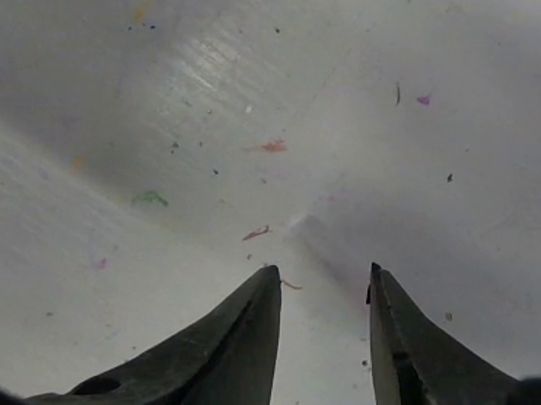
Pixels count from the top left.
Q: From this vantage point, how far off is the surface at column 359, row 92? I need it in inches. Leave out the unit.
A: 5.8
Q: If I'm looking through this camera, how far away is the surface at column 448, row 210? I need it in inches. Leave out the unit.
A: 6.1
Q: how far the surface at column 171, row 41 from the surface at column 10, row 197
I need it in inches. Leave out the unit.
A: 2.8
